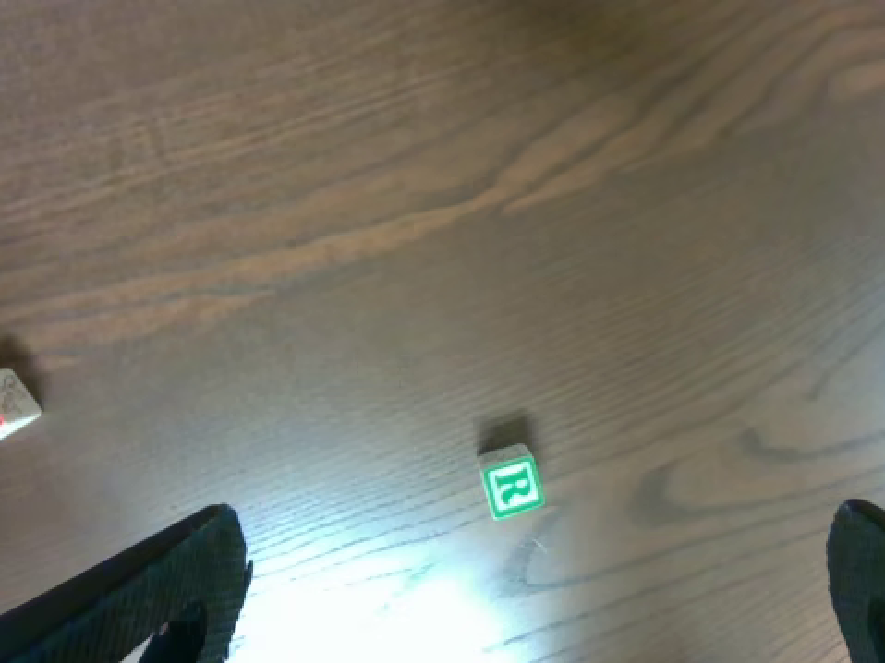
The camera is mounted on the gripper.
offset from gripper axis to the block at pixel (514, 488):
0.8 cm to the left / 14.7 cm down
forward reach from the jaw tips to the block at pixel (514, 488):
19.4 cm
